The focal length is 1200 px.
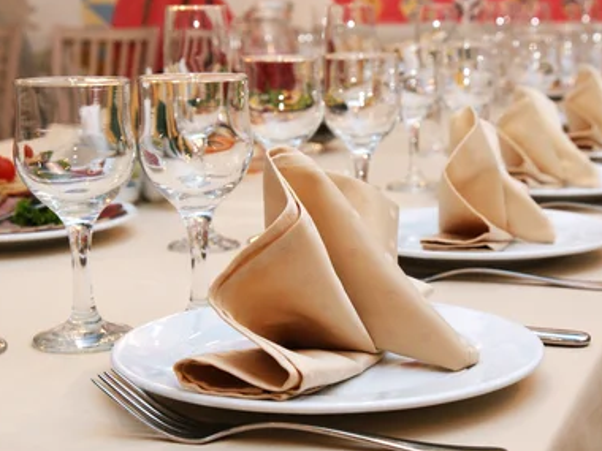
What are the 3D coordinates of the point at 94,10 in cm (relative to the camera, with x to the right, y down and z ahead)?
(-106, -110, 619)

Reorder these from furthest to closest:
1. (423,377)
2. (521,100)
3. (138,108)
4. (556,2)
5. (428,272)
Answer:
(556,2)
(521,100)
(428,272)
(138,108)
(423,377)

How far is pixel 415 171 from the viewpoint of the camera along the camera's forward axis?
1.65 metres

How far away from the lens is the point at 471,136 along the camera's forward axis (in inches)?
44.1

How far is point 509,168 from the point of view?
1483mm

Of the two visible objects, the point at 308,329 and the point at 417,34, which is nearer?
the point at 308,329

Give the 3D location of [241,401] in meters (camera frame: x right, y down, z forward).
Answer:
(-0.03, 0.09, 0.64)

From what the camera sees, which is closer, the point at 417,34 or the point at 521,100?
the point at 521,100

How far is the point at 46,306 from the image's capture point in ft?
3.17

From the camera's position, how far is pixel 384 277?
2.49 feet

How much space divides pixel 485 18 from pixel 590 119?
0.92m

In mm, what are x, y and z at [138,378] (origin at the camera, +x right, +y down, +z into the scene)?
(-92, 87, 683)

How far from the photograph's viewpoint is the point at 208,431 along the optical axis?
2.12ft

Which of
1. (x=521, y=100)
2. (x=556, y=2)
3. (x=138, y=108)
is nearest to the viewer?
(x=138, y=108)

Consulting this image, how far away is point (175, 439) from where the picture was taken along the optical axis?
634mm

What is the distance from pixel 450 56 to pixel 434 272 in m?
0.61

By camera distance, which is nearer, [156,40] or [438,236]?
[438,236]

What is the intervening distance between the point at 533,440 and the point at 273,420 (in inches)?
5.6

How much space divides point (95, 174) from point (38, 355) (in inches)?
5.1

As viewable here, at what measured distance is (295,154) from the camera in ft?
2.57

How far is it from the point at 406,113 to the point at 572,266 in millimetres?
479

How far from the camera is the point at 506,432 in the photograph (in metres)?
0.64

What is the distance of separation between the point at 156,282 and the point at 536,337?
1.32 feet
